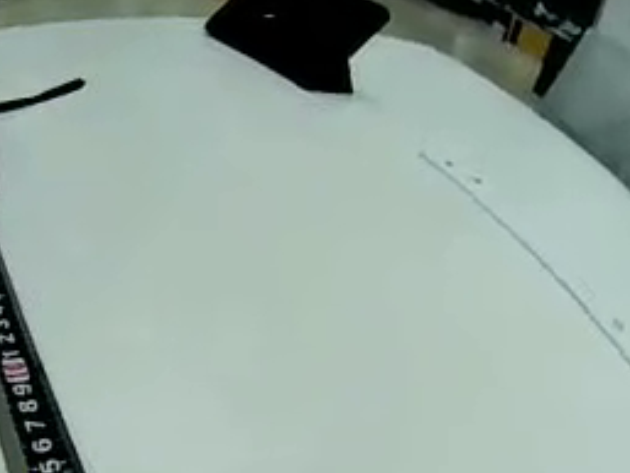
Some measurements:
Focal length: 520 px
As far as I can tell, the spot at pixel (216, 457) is 20.3 cm from the camera.
In the comparison between the spot at pixel (239, 133) and the spot at pixel (420, 283), the closer to the camera is the spot at pixel (420, 283).
For the spot at pixel (523, 258) versus the spot at pixel (376, 383), closer to the camera is the spot at pixel (376, 383).
Looking through the camera, the spot at pixel (403, 385) is about 27.2 cm away.
The distance between the camera and the spot at pixel (150, 253) comes out to 28.7 cm.
The spot at pixel (150, 253) lies at a distance from the spot at pixel (216, 457) of about 13.1 cm.
